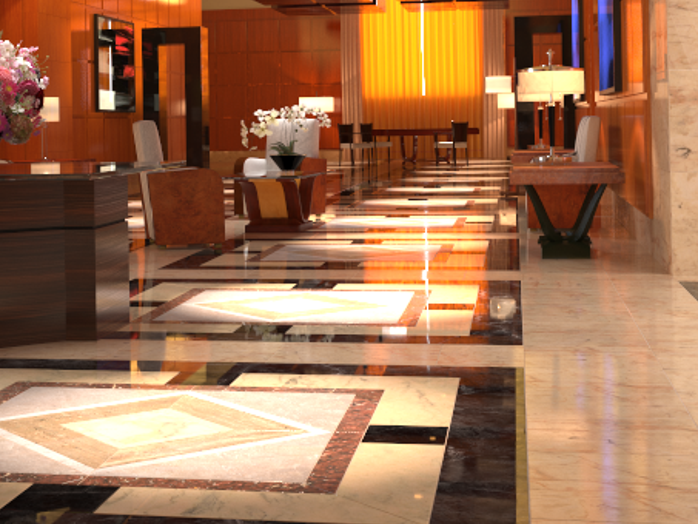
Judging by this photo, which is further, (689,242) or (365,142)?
(365,142)

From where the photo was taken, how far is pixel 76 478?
365 cm

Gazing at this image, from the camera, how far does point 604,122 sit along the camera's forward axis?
13.1 meters

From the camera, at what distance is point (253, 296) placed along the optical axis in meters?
7.38

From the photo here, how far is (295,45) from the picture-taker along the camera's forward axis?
32963 millimetres

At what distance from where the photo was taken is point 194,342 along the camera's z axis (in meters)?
5.86

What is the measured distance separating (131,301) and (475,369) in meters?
2.58

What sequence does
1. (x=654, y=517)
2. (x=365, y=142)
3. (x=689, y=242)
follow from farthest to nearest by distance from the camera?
1. (x=365, y=142)
2. (x=689, y=242)
3. (x=654, y=517)

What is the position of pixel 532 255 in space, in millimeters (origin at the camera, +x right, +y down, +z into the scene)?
(1240, -57, 9474)

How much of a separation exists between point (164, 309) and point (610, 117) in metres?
6.44

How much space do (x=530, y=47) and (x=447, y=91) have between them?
38.1 feet

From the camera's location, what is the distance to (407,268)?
341 inches

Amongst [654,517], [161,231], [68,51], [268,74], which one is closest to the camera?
[654,517]

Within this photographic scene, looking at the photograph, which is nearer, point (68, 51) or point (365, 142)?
point (68, 51)

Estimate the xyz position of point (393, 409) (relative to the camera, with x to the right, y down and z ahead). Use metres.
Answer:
(0.14, 0.47, 4.52)

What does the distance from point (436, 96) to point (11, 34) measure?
1701 centimetres

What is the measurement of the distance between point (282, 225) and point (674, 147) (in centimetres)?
421

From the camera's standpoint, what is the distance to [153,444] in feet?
13.2

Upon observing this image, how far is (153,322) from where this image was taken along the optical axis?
6440 millimetres

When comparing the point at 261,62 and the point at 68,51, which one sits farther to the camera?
the point at 261,62

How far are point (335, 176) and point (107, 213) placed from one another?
677 inches

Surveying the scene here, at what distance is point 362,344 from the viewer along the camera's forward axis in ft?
19.0

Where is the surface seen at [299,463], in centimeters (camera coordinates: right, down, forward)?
(-14, 55, 382)
